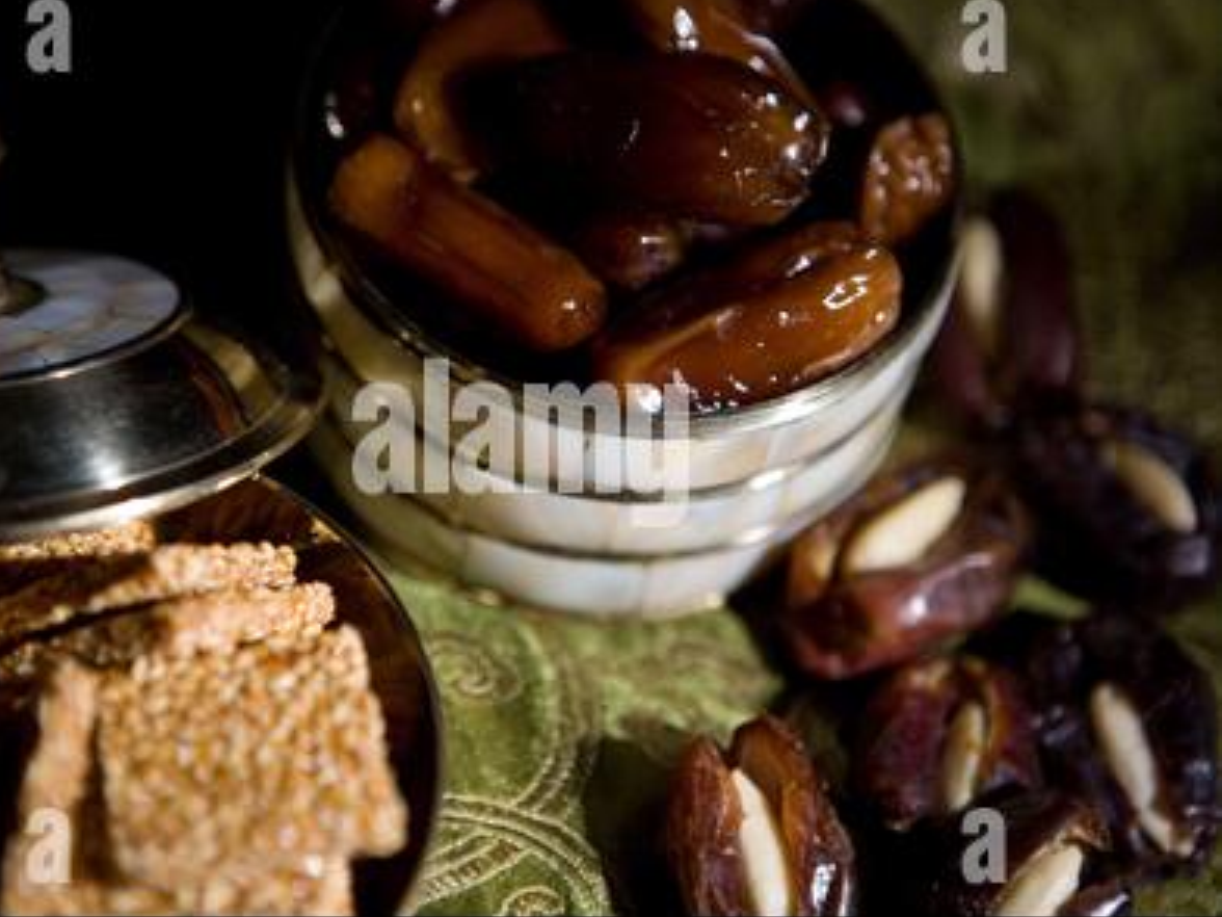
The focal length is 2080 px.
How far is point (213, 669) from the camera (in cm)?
22.3
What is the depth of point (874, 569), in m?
0.273
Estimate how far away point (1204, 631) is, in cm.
29.3
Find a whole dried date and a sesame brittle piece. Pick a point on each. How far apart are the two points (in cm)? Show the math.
Whole dried date: pixel (665, 132), depth: about 24.7 cm
Sesame brittle piece: pixel (120, 591), depth: about 22.3 cm
Offset across the image: about 8.1 cm
Depth offset = 24.7 - 22.3 = 2.4 cm
Total distance = sqrt(offset across the image^2 + depth offset^2) = sqrt(8.1^2 + 2.4^2) = 8.4 cm
